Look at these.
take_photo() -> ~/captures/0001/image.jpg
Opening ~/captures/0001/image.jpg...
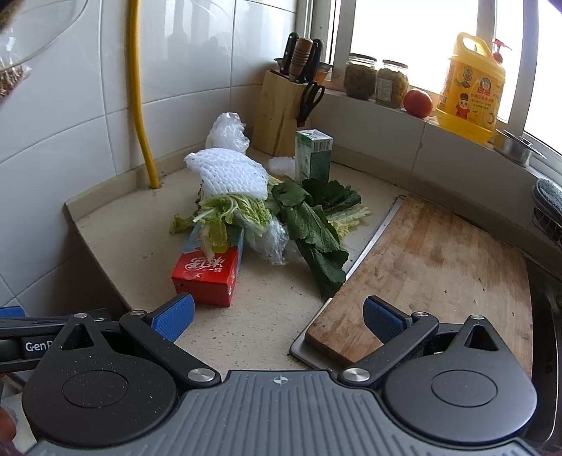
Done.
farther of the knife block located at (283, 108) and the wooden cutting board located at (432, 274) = knife block
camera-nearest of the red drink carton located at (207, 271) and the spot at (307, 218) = red drink carton located at (207, 271)
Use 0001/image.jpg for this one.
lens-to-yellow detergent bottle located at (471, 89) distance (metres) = 0.374
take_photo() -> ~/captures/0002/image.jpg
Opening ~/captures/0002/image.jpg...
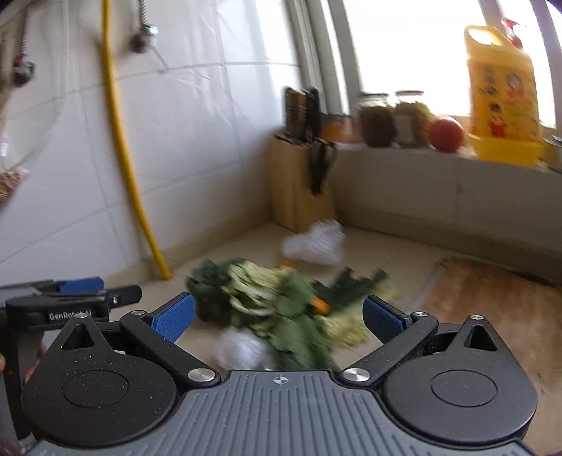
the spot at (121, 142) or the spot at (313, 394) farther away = spot at (121, 142)
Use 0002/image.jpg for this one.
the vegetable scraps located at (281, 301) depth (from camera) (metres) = 0.329
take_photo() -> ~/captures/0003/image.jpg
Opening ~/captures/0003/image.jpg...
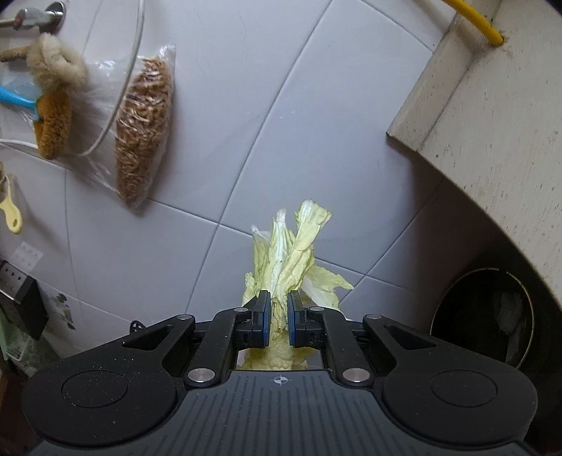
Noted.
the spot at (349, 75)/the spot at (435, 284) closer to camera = spot at (349, 75)
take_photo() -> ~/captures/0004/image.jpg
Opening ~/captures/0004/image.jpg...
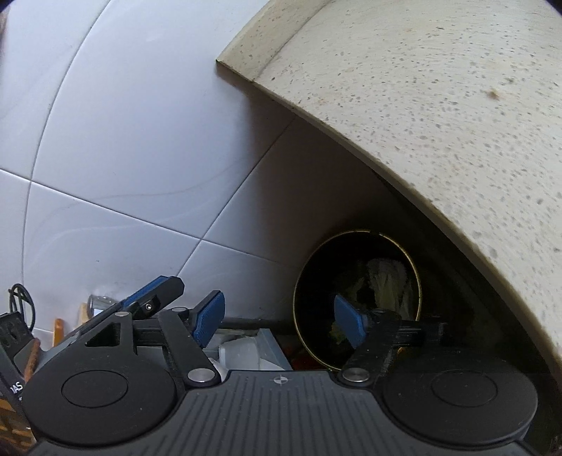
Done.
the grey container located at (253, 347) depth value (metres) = 0.517
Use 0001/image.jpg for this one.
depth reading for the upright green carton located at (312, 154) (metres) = 0.393
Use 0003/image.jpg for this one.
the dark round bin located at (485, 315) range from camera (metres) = 0.387
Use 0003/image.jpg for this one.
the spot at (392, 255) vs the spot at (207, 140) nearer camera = spot at (207, 140)
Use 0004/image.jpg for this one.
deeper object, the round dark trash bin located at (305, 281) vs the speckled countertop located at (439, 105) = round dark trash bin
